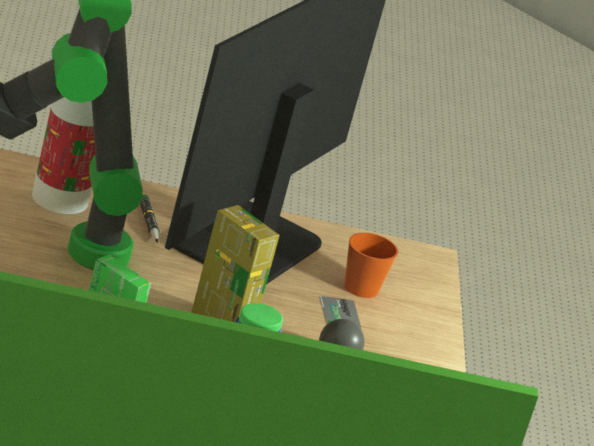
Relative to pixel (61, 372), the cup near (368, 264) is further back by 58 centimetres.
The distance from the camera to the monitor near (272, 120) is 380 centimetres.
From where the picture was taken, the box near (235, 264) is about 363 centimetres away.
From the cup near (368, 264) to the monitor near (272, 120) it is 26 centimetres.
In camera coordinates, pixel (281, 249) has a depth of 393 centimetres.
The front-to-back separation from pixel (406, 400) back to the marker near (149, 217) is 64 centimetres.
